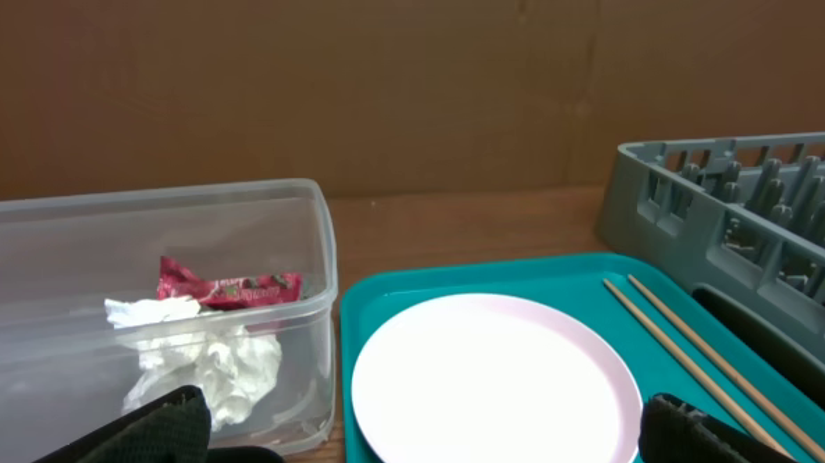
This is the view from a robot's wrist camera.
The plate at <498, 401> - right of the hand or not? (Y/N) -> Y
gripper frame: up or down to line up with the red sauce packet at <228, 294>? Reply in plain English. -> In the gripper's own frame, pointing straight at the red sauce packet at <228, 294> requires the gripper to move down.
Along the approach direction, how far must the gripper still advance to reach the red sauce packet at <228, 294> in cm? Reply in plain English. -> The remaining forward travel before the fingers are even with the red sauce packet at <228, 294> is 22.1 cm.
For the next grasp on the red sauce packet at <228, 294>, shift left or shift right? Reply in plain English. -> Relative to my fingers, the red sauce packet at <228, 294> is on my left.
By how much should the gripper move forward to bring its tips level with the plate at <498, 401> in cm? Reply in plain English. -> The plate at <498, 401> lies ahead of the gripper tips, along the gripper axis, by 15.7 cm.
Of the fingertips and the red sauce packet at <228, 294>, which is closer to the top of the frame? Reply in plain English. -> The red sauce packet at <228, 294> is nearer the top of the frame than the fingertips.
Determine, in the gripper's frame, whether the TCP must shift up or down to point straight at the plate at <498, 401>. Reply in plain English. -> In the end effector's frame, the vertical direction toward the plate at <498, 401> is down.
